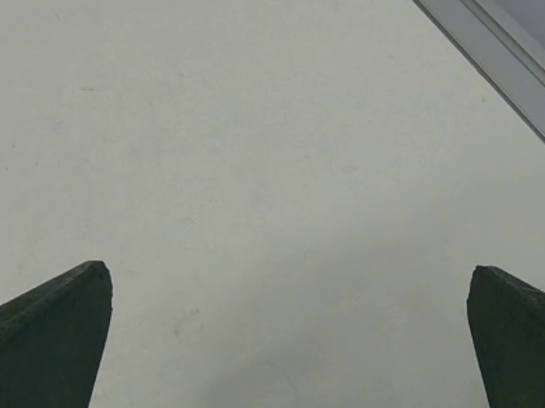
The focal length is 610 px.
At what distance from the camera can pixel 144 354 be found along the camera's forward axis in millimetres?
234

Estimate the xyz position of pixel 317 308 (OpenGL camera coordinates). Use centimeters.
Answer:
(1.8, -4.1, -24.0)

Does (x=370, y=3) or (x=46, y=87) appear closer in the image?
(x=46, y=87)

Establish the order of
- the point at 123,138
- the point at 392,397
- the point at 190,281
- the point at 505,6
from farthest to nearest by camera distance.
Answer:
the point at 505,6
the point at 123,138
the point at 190,281
the point at 392,397

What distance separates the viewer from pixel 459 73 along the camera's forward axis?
303 mm

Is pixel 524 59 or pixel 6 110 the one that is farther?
pixel 524 59

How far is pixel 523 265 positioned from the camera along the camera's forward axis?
0.805 feet

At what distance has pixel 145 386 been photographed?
22.7 cm

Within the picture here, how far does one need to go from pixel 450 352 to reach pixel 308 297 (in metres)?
0.059

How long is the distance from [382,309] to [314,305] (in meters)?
0.027

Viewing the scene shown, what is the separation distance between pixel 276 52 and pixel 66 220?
136 mm

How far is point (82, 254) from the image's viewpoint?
25.9 centimetres

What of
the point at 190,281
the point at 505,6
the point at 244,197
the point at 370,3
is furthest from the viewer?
the point at 505,6

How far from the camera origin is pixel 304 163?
0.912 ft

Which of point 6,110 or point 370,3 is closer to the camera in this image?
point 6,110

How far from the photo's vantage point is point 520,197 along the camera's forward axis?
26.3 cm

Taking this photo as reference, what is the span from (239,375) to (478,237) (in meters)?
0.115

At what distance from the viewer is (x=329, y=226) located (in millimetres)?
260

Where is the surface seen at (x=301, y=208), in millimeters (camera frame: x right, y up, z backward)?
(13, -2, -266)

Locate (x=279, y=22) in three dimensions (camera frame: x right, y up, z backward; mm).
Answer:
(4, 99, -329)

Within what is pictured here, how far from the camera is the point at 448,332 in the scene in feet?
0.761

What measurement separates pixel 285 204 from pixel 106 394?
0.105m

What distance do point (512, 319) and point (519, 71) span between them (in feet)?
0.789
